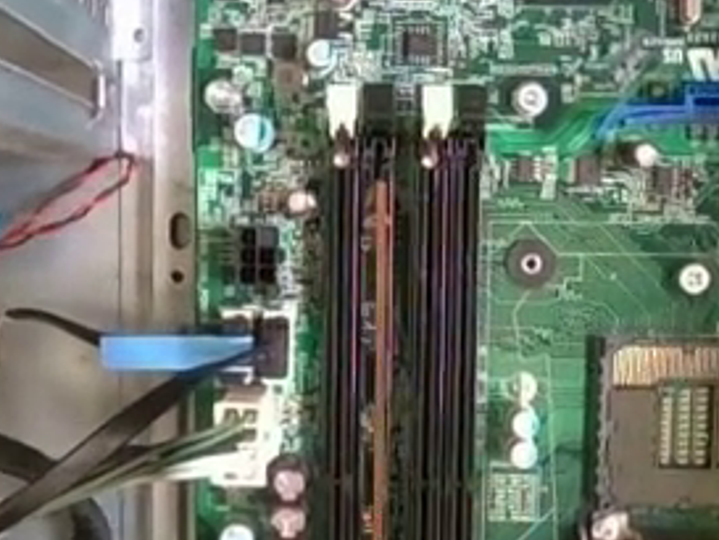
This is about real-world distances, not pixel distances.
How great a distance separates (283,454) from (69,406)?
59mm

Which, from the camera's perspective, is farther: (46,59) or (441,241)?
(441,241)

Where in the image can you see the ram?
(377,420)

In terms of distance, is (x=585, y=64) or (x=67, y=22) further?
(x=585, y=64)

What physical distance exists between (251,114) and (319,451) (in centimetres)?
8.2

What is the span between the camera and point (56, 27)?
195mm

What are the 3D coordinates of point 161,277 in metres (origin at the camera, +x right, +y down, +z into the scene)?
(-0.050, 0.002, 0.260)

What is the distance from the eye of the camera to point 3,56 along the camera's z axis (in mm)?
172

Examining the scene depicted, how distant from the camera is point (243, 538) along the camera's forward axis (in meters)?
0.246

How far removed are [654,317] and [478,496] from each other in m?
0.061

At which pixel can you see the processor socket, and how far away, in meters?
(680, 430), 0.256 meters

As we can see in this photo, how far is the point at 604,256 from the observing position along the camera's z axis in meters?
0.254

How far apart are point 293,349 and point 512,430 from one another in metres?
0.057

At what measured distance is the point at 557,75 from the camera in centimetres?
25.1

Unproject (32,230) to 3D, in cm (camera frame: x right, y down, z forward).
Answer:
(-8.3, -1.0, 25.9)

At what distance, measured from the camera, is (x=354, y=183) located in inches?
9.59

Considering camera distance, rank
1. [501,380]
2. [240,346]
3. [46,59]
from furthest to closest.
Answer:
[501,380] → [240,346] → [46,59]

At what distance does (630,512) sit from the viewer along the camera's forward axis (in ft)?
0.843

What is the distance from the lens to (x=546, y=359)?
0.255 m
